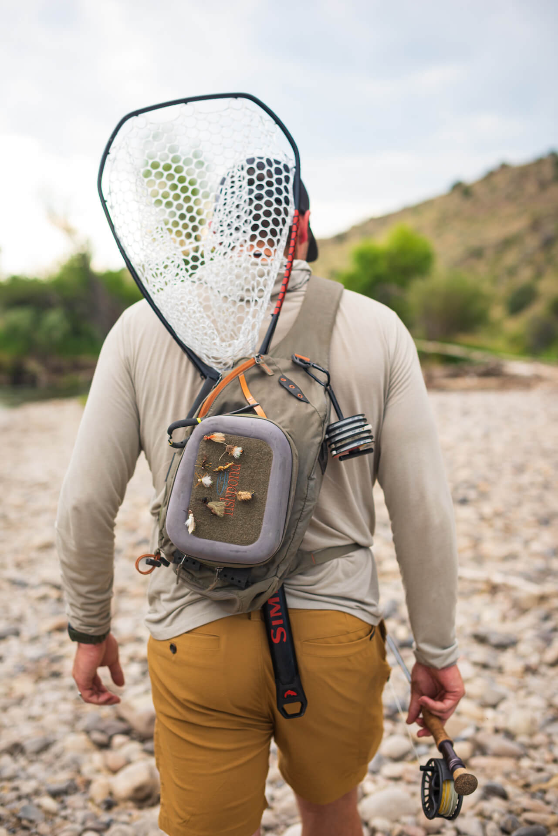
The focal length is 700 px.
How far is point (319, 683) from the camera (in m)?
0.961
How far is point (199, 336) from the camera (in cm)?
103.3
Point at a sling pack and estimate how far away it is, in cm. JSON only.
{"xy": [254, 467], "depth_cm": 87.7}
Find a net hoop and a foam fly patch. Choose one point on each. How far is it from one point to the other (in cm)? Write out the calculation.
Net hoop: at (205, 228), depth ≈ 116.0 cm
Foam fly patch: at (229, 488), depth ≈ 88.9 cm
Offset across the image ≈ 41.0 cm
Depth offset = 116.0 - 88.9 = 27.1 cm
Straight-line distance = √(offset across the image² + depth offset²) = √(41.0² + 27.1²) = 49.1 cm
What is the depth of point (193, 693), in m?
0.951
